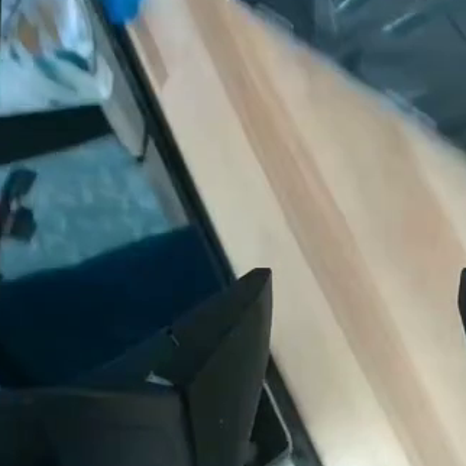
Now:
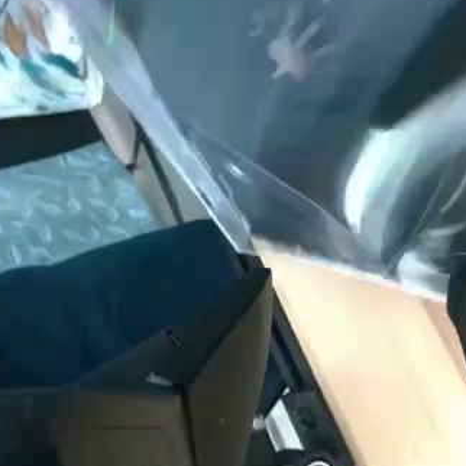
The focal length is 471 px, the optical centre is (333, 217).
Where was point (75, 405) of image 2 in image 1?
on the gripper
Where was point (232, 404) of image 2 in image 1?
on the gripper
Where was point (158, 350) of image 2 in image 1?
on the gripper
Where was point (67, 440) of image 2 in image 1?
on the gripper
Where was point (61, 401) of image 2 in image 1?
on the gripper
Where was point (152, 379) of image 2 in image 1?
on the gripper
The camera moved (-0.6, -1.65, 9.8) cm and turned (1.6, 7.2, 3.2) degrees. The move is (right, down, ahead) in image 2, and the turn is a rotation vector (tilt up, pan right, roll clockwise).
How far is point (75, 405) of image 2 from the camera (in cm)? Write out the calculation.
Same point in image 1: it moves with the camera, so can't triangulate
Estimated depth ≈ 3.7 cm
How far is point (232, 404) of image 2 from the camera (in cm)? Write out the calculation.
Same point in image 1: it moves with the camera, so can't triangulate
Estimated depth ≈ 7.4 cm
